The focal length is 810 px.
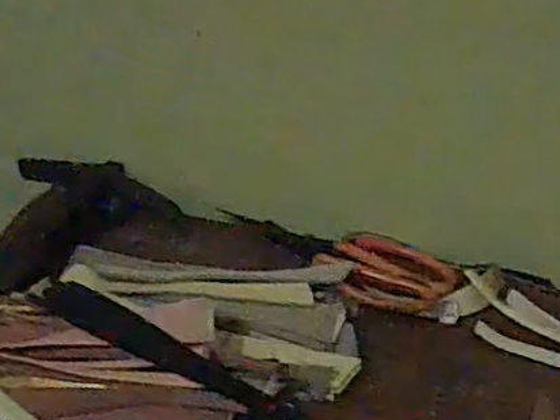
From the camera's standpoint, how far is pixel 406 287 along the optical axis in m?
0.58

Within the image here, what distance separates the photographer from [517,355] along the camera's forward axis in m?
0.54

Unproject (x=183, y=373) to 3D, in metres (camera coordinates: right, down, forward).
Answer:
(-0.058, 0.099, 0.483)

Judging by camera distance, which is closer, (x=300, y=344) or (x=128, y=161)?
(x=300, y=344)

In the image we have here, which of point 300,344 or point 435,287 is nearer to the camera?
point 300,344

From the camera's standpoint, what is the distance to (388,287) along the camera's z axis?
57.4 cm

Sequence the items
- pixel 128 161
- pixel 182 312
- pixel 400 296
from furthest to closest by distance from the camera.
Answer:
1. pixel 128 161
2. pixel 400 296
3. pixel 182 312

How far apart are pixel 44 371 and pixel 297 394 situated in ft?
0.51

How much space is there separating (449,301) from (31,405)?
11.38 inches

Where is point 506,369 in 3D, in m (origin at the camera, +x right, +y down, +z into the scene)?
(0.152, 0.107, 0.536)

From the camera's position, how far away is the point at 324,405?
0.50m

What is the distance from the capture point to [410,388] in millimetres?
521

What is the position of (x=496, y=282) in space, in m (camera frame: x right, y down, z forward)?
(0.157, 0.053, 0.581)

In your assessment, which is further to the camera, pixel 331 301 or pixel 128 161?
pixel 128 161

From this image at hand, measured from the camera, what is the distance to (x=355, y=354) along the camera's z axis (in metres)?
0.53

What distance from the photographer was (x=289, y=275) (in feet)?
1.87

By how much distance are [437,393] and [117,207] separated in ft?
1.06

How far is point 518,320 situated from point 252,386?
19.9 cm

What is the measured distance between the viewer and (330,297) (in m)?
0.55

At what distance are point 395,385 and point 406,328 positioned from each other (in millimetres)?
46

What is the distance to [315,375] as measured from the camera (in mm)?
511

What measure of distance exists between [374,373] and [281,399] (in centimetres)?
7.0

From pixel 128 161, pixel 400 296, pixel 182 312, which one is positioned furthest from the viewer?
pixel 128 161
